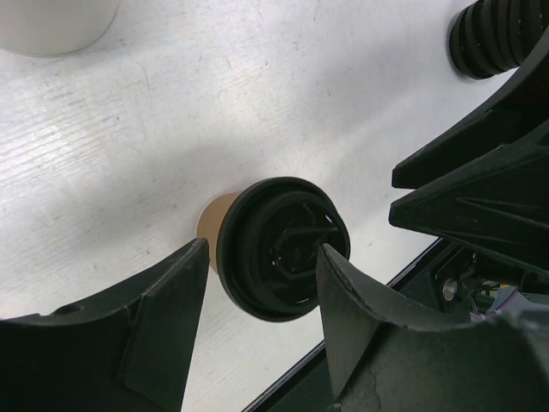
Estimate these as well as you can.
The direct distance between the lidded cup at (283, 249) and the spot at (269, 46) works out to 19.3 cm.
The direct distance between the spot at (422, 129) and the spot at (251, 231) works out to 30.8 cm.
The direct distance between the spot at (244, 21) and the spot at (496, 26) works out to 27.8 cm.
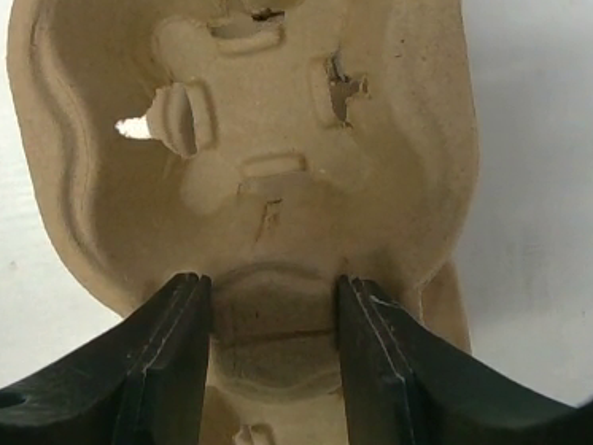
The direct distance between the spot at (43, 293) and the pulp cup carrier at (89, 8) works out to 20.5 cm.
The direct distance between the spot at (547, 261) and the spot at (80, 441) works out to 26.9 cm.
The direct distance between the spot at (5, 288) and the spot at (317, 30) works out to 23.4 cm.
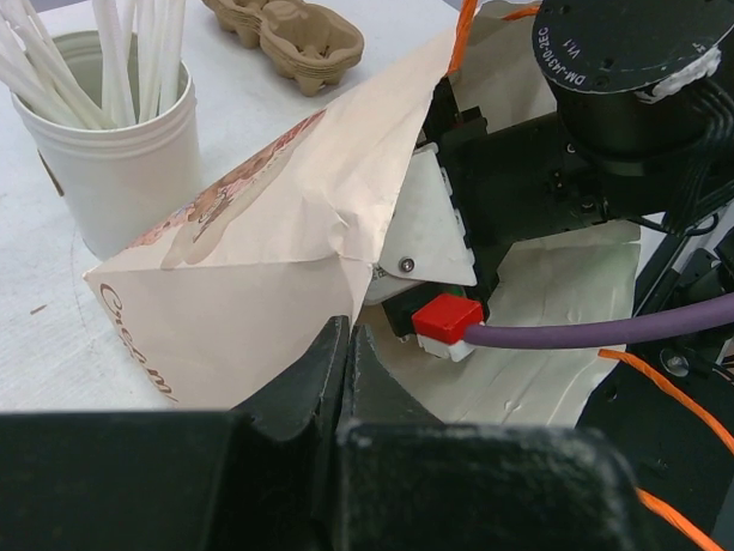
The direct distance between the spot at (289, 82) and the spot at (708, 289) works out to 50.9 cm.
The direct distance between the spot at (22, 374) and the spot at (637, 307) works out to 55.9 cm.
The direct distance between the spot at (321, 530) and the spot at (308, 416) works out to 1.7 cm.
